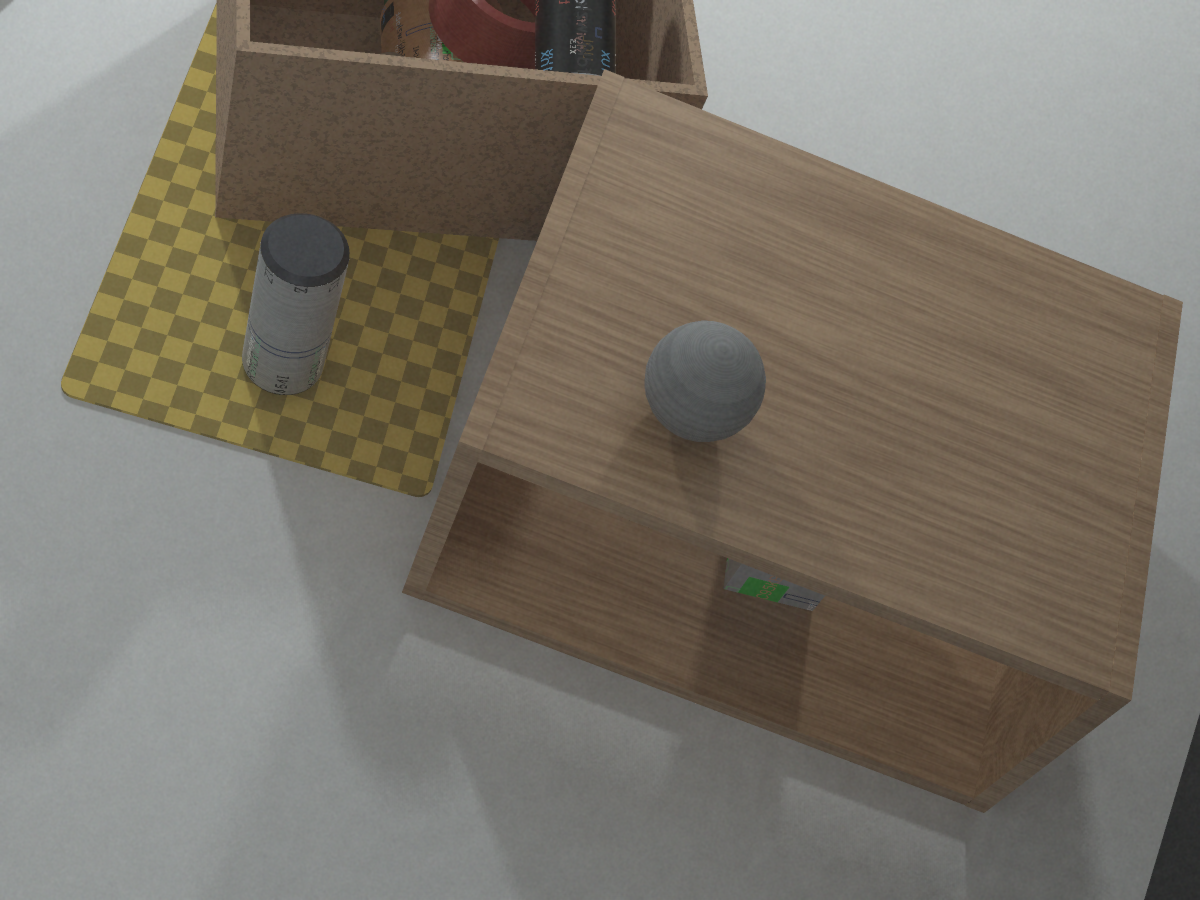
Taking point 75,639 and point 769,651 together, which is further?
point 769,651

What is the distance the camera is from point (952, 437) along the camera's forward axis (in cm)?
108.5

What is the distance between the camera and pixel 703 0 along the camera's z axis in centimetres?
148.4

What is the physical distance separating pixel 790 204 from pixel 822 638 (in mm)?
282

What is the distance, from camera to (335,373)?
122.3 cm

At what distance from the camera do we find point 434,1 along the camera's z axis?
49.71 inches

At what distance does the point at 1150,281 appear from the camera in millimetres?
1456

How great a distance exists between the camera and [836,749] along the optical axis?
117.3 cm

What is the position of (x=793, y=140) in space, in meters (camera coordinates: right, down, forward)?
(0.150, -0.240, 1.434)

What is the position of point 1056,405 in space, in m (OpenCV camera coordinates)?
(0.275, -0.027, 1.117)

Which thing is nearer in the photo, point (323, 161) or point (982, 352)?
point (982, 352)

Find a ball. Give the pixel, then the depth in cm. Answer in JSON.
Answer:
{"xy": [705, 381], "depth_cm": 98.5}

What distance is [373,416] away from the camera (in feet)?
3.984

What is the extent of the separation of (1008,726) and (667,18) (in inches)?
20.59

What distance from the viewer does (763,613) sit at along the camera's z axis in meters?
1.203

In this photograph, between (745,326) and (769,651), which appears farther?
(769,651)

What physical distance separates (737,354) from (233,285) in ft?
1.331

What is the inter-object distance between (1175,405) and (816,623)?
0.379 meters
